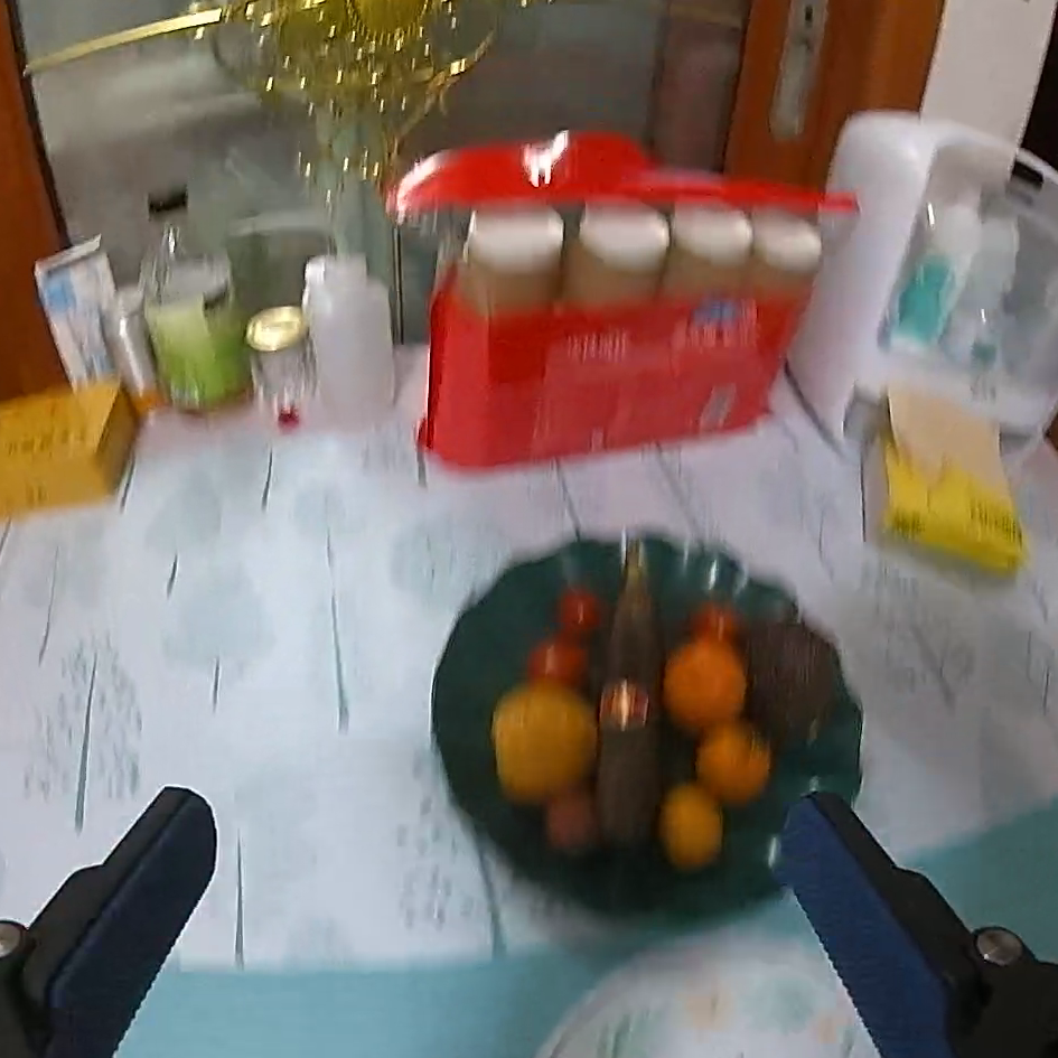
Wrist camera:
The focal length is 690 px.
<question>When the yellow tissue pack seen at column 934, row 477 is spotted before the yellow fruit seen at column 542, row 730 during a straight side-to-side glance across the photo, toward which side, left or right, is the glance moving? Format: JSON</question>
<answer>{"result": "left"}</answer>
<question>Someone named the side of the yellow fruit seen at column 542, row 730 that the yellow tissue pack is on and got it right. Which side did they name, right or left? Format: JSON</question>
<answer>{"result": "right"}</answer>
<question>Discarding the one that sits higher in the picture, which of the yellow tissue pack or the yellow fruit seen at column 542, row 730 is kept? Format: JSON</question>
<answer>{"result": "the yellow fruit"}</answer>
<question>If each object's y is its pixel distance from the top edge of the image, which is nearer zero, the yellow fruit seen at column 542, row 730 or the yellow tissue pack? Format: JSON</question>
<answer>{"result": "the yellow tissue pack"}</answer>
